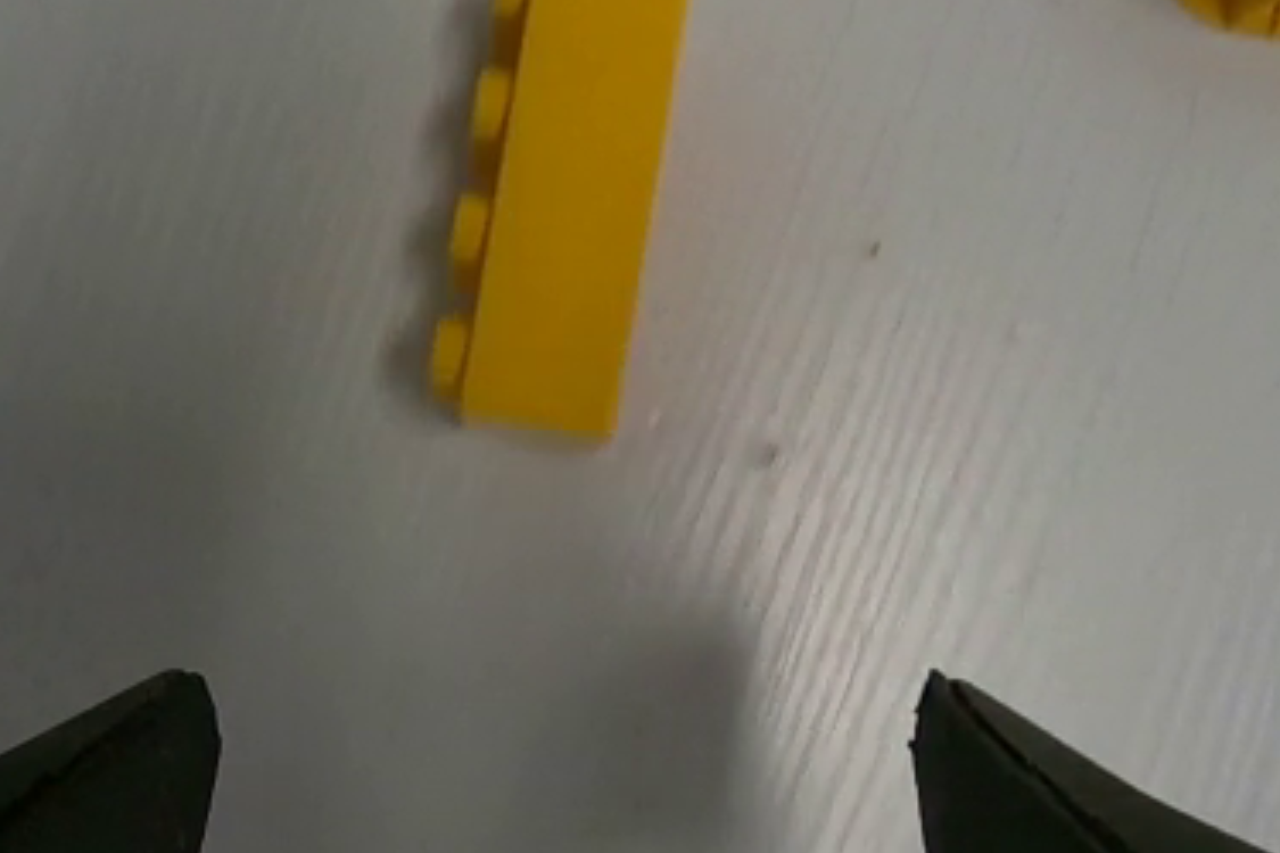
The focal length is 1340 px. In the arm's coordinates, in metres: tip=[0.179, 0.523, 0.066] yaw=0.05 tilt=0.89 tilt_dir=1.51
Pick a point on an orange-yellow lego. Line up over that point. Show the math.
Orange-yellow lego: pixel (592, 1)
Spot straight below the gripper: (533, 670)
Gap right in the picture ≈ 0.004 m
Gap up in the picture ≈ 0.086 m
Picture right, in the arm's axes = (cos(yaw), sin(yaw)) = (cos(0.05), sin(0.05)) = (0.999, 0.050)
Picture up, in the arm's axes = (-sin(yaw), cos(yaw)) = (-0.050, 0.999)
Move = gap right × picture right + gap up × picture up = 0.004 × (0.999, 0.050) + 0.086 × (-0.050, 0.999) = (0.000, 0.086) m
Goal = tip + move = (0.179, 0.523) + (0.000, 0.086) = (0.179, 0.609) m
Length of the move = √(0.000² + 0.086²) = 0.086 m
Lined up before moving (within 0.02 m)? 0.086 ≥ 0.02, so no
